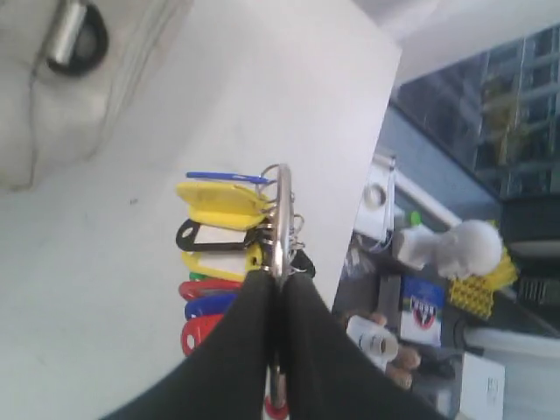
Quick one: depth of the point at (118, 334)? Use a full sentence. The point at (118, 334) appears at a camera distance of 0.369 m.
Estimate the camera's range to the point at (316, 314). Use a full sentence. Measured from the camera, the point at (316, 314) is 0.093 m away.
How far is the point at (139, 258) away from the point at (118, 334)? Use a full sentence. The distance of the point at (139, 258) from the point at (118, 334) is about 0.066 m.
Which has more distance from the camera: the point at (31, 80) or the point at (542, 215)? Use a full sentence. For the point at (542, 215) versus the point at (31, 80), the deeper object is the point at (542, 215).
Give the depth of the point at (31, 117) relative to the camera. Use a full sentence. From where the picture was taken, the point at (31, 117) is about 0.242 m away.
